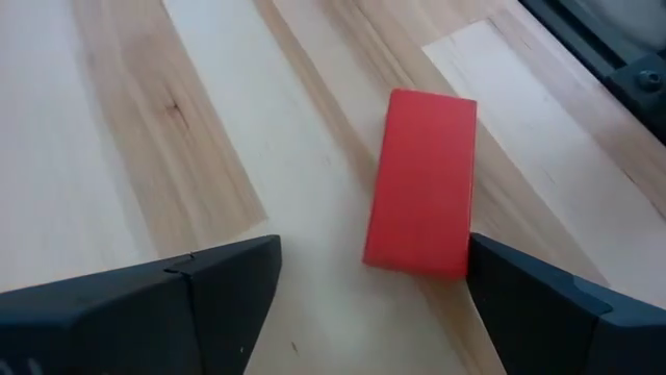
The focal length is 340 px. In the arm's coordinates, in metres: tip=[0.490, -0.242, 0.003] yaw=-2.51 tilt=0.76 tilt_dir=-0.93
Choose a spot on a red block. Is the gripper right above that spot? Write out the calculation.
Red block: pixel (423, 182)
Going straight down, the gripper lands at: (367, 249)
Offset right in the image ≈ 0.017 m
Offset up in the image ≈ 0.018 m
Image right, in the arm's axes = (cos(yaw), sin(yaw)) = (cos(-2.51), sin(-2.51)) = (-0.807, -0.590)
Image up, in the arm's axes = (-sin(yaw), cos(yaw)) = (0.590, -0.807)
Move = offset right × image right + offset up × image up = 0.017 × (-0.807, -0.590) + 0.018 × (0.590, -0.807) = (-0.003, -0.025) m
Target = tip + move = (0.490, -0.242) + (-0.003, -0.025) = (0.487, -0.267) m
Distance to move = √((-0.003)² + (-0.025)²) = 0.025 m
Lined up (within 0.02 m)? 0.025 ≥ 0.02, so no
